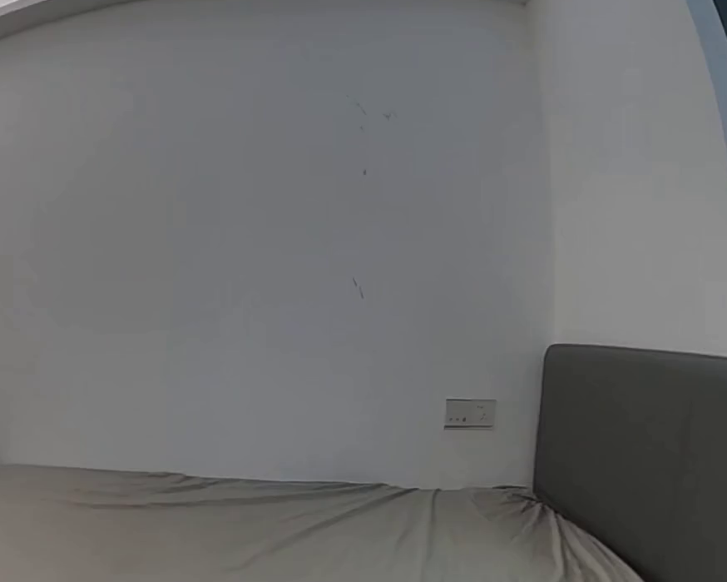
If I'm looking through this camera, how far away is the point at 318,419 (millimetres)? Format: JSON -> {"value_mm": 1486}
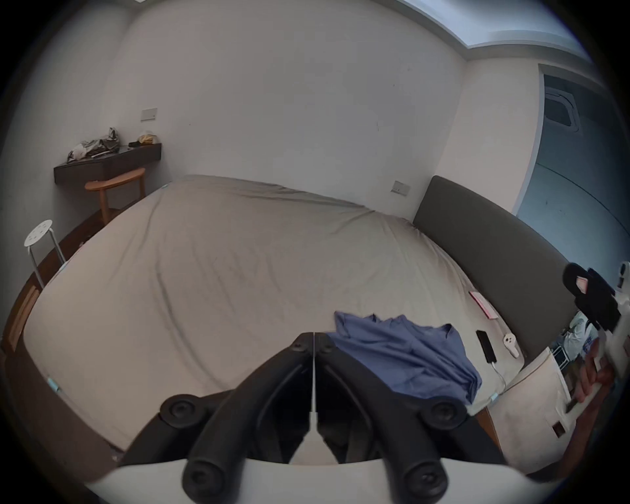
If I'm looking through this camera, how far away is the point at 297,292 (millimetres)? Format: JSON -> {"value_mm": 527}
